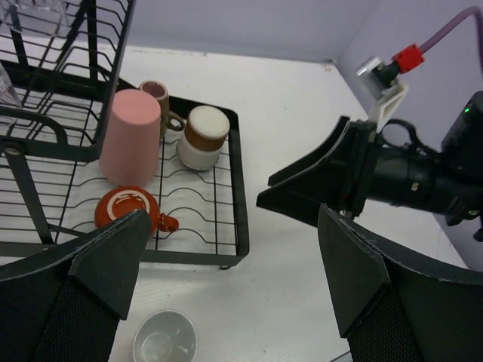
In the camera frame (x right, y up, z backward), what are the coordinates of the tall salmon-pink tumbler if the origin is placed at the point where the gripper's fingertips meet? Use mm.
(-152, 56, -251)
